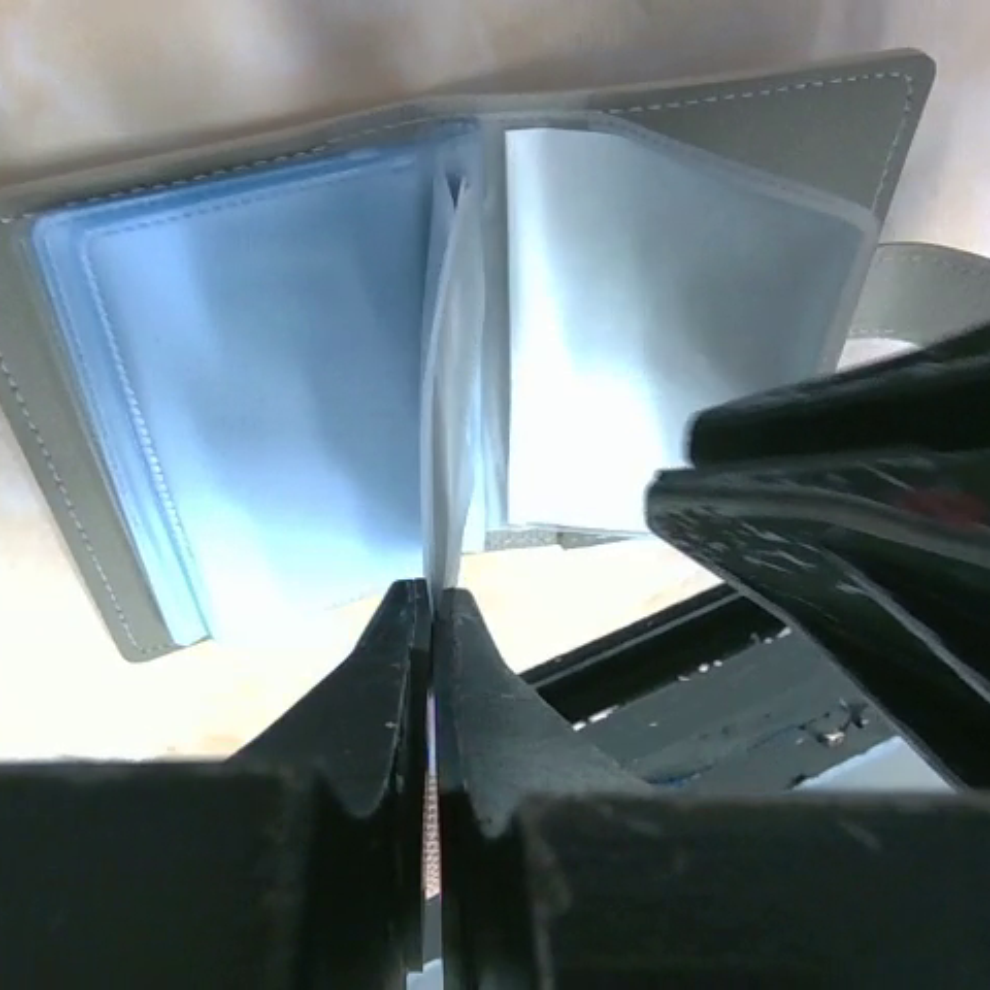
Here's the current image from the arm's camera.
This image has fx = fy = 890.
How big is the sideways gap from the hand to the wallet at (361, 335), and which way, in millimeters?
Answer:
left by 12 mm
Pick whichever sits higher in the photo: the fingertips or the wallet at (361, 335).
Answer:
the wallet at (361, 335)
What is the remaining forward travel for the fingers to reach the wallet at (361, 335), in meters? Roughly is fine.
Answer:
0.04 m
